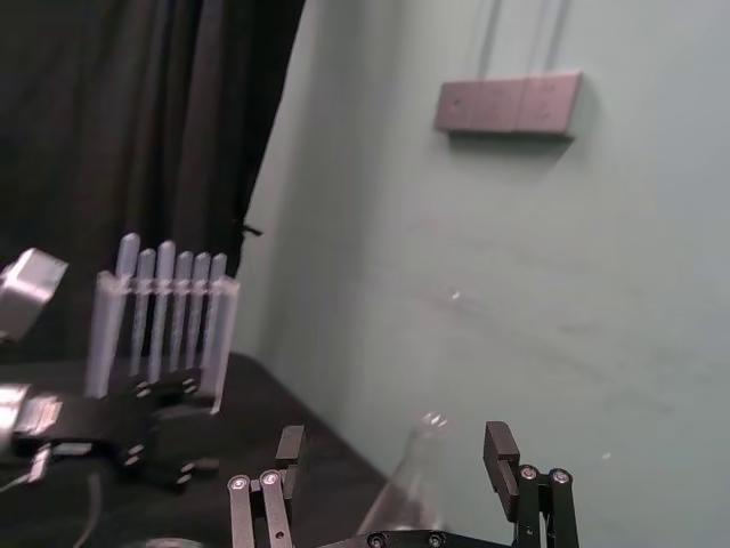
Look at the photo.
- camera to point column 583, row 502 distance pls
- The picture puts point column 583, row 502 at a depth of 645 mm.
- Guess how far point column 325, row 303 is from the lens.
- The picture puts point column 325, row 303 at a depth of 1138 mm.
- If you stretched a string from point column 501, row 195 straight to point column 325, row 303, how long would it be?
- The straight-line distance between point column 501, row 195 and point column 325, row 303 is 539 mm.
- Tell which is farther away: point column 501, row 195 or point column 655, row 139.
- Comparing point column 501, row 195 with point column 655, row 139, the object at greater depth is point column 501, row 195.
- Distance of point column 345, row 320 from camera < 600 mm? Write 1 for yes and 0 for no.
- 0
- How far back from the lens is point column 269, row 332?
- Relative to the camera, point column 269, row 332 sits at a depth of 1340 mm.
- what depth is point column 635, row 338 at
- From where the picture was taken, point column 635, row 338 is about 602 mm away.
